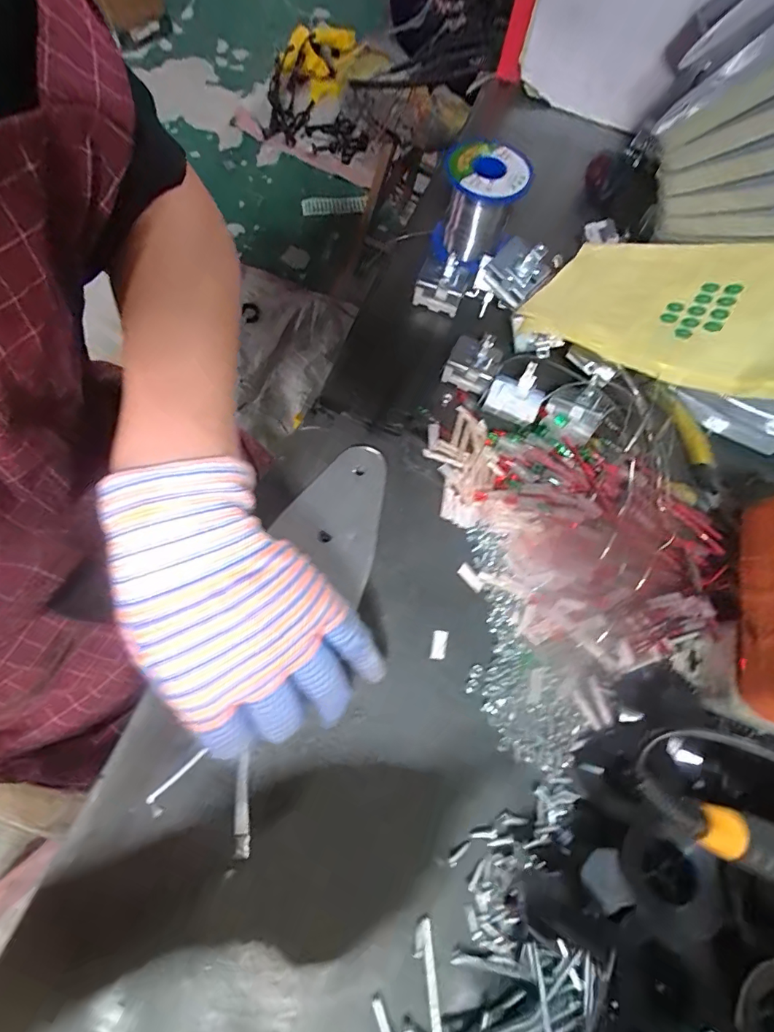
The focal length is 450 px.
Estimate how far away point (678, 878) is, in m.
0.218
